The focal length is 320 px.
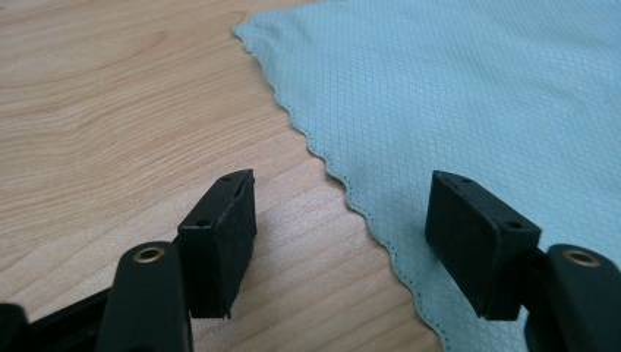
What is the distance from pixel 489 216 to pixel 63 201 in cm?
13.5

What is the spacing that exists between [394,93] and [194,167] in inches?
3.55

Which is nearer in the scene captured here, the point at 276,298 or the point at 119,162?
the point at 276,298

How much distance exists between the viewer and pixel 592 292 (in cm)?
5.3

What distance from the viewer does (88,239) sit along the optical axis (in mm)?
106

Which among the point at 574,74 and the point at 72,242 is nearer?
the point at 72,242

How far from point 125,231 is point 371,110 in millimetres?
104

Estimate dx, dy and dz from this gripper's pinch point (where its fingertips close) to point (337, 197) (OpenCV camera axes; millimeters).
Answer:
(0, 0, 1)

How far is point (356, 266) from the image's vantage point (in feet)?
0.336

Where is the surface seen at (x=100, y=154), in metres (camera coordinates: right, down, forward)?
(-0.082, -0.008, 0.124)

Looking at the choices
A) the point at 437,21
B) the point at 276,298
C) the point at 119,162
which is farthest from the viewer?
the point at 437,21

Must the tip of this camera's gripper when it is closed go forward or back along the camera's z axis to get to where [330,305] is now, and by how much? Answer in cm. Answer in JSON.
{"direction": "back", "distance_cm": 1.7}

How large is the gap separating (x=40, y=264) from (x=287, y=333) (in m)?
0.083

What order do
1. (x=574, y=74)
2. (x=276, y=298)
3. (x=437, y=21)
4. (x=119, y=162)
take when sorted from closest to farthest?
1. (x=276, y=298)
2. (x=119, y=162)
3. (x=574, y=74)
4. (x=437, y=21)

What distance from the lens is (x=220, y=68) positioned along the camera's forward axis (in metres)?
0.149

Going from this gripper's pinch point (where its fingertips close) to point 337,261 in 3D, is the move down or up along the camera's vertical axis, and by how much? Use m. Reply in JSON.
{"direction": "down", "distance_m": 0.020}

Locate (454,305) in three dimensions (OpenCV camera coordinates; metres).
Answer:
(0.044, 0.039, 0.096)

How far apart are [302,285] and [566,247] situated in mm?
68

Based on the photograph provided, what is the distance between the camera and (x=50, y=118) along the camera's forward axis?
0.436ft

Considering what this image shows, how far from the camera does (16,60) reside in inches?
5.93

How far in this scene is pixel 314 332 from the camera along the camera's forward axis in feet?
0.303

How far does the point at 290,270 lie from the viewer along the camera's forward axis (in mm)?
101

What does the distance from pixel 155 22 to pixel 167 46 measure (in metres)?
0.021

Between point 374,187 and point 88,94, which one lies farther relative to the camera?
point 88,94

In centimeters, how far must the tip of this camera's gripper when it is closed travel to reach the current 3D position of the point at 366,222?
1.3

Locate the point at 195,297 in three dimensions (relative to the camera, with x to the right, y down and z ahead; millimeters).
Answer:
(-25, 26, 68)

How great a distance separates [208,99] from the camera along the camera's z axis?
13.9cm
